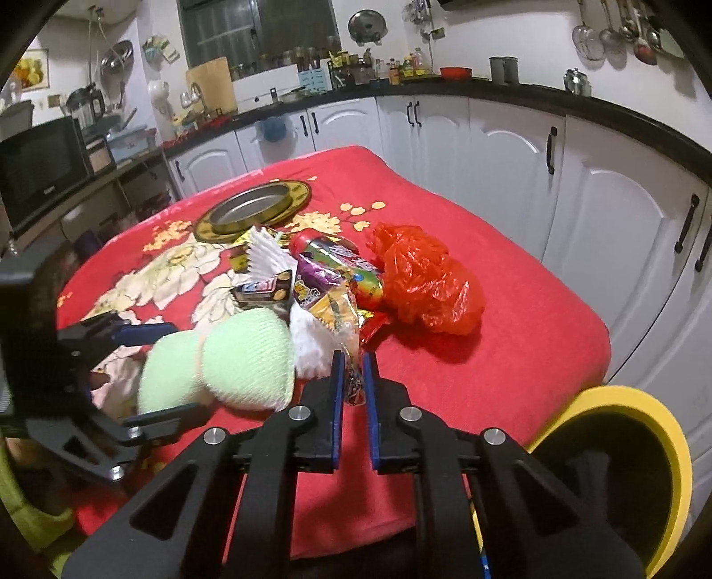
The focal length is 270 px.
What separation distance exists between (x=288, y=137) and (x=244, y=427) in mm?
1522

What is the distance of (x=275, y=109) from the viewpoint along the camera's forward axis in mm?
1194

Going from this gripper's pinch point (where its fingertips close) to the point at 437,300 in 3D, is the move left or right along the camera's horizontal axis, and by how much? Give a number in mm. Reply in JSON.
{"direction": "right", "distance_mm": 47}

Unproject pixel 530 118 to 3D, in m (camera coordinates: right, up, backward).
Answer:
(0.459, 0.452, -0.490)

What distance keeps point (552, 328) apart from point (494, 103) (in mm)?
767

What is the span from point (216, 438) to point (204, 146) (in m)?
1.611

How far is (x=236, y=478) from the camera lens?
6.1 centimetres

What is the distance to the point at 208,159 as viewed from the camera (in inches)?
48.66

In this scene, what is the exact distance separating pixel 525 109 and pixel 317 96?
1.146 metres

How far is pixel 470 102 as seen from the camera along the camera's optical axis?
2.219 ft

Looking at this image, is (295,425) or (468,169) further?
(468,169)

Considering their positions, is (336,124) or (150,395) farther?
(336,124)

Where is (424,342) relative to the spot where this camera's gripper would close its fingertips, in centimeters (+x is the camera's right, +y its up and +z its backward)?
(4.6, 0.3, -5.0)

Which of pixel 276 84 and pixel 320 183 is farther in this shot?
pixel 276 84

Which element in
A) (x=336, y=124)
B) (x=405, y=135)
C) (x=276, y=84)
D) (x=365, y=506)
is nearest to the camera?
(x=365, y=506)

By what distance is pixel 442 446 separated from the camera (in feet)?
0.207

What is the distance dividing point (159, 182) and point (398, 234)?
63.53 inches

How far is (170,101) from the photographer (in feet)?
4.099

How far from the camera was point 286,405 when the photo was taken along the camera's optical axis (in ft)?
0.481

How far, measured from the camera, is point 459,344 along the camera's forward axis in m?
0.172

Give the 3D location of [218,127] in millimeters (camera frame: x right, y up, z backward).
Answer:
(-735, 896, -1153)

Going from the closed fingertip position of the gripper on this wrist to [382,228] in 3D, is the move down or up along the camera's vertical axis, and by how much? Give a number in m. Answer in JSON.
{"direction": "up", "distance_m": 0.088}

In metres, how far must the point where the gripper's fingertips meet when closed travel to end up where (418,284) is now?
0.060

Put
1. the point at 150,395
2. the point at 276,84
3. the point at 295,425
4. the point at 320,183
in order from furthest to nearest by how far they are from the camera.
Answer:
the point at 276,84 → the point at 320,183 → the point at 150,395 → the point at 295,425

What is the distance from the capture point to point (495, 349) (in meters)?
0.164

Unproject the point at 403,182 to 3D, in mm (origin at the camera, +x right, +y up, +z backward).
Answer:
(75, 166, -386)

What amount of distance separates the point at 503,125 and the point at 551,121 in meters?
0.189
